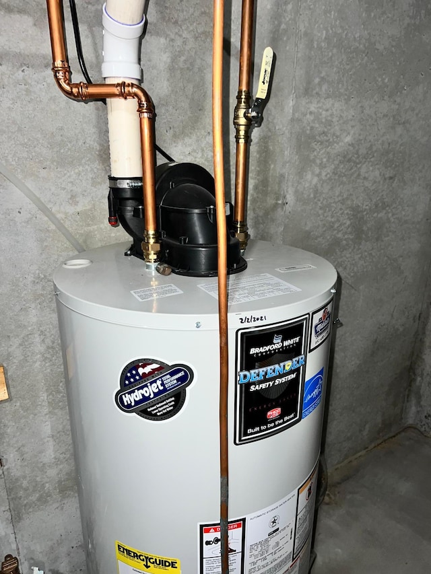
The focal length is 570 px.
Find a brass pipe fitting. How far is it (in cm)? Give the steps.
Location: (242, 116)
Edge pixels: (241, 142), (243, 89)
Apparent span = √((243 - 241)² + (142 - 89)²) = 53 px
Physical span ≈ 10.9 cm
Depth = focal length · physical span / apparent span = 570 · 10.9 / 53 = 117.2 cm
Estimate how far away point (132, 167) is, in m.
1.092
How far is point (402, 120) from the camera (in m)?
1.512
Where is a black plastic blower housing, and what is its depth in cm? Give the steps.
Location: (176, 219)
Edge pixels: (109, 177), (245, 268)
Apparent span = √((245 - 109)² + (268 - 177)²) = 164 px
Physical span ≈ 29.7 cm
Depth = focal length · physical span / apparent span = 570 · 29.7 / 164 = 103.2 cm
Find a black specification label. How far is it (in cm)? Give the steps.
Location: (269, 378)
Edge pixels: (254, 440), (283, 321)
Apparent span = √((283 - 254)² + (440 - 321)²) = 122 px
Physical span ≈ 19.1 cm
Depth = focal length · physical span / apparent span = 570 · 19.1 / 122 = 89.2 cm
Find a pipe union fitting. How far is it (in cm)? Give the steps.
Location: (121, 48)
Edge pixels: (105, 4), (125, 77)
Apparent span = √((125 - 105)² + (77 - 4)²) = 76 px
Physical span ≈ 14.0 cm
Depth = focal length · physical span / apparent span = 570 · 14.0 / 76 = 105.0 cm
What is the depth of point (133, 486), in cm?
92.6
